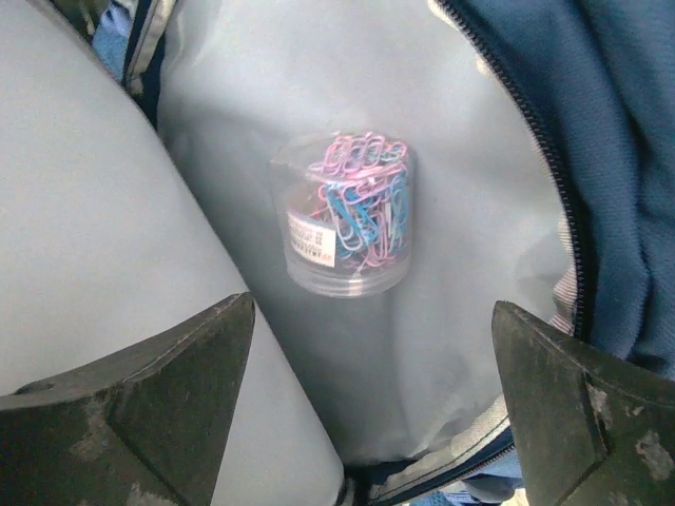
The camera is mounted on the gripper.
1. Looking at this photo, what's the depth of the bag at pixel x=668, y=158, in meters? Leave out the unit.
0.10
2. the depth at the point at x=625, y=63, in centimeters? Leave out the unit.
10
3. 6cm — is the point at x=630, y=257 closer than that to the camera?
no
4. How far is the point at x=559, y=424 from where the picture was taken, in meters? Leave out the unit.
0.09
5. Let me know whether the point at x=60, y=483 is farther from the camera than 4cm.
yes
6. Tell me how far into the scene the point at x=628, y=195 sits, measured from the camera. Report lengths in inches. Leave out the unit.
4
